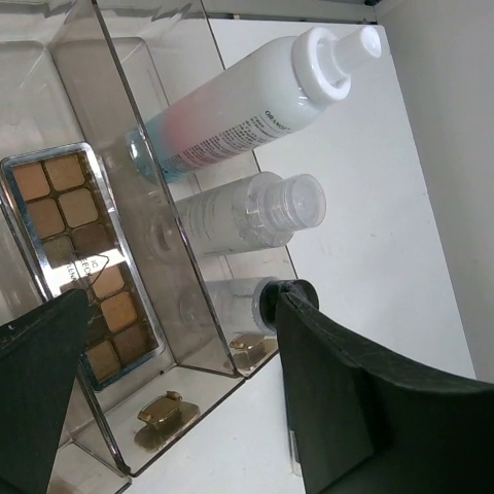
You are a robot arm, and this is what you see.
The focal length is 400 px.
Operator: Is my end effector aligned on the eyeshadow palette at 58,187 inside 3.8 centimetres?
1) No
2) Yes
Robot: 1
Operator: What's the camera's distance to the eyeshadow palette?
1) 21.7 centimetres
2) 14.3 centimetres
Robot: 1
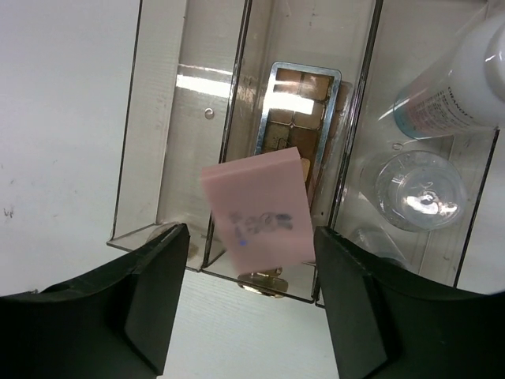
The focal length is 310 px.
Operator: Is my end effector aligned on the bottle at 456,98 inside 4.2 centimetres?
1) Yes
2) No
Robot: 2
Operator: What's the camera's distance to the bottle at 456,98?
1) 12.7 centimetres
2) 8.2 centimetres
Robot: 1
